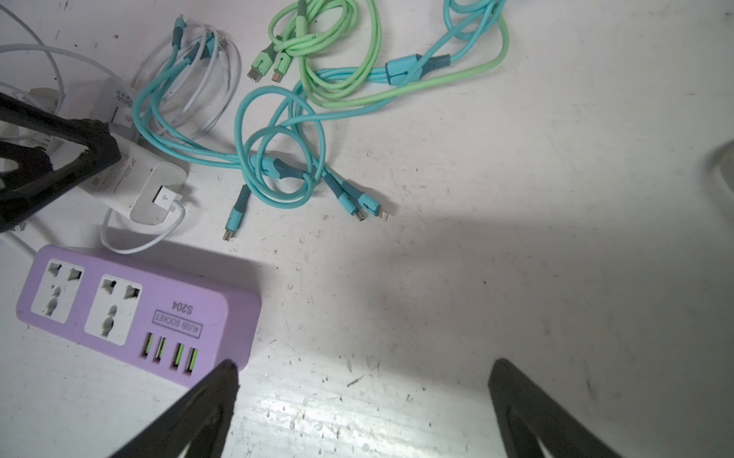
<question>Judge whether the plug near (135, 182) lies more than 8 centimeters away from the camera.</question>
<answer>Yes.</answer>
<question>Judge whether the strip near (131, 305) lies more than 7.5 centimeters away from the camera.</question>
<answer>Yes.</answer>
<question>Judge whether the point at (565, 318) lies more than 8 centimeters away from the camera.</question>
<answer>Yes.</answer>
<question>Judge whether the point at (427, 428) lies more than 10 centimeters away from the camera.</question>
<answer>Yes.</answer>
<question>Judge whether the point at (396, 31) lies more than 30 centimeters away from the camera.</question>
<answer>No.</answer>
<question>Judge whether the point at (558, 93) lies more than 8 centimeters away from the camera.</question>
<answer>Yes.</answer>
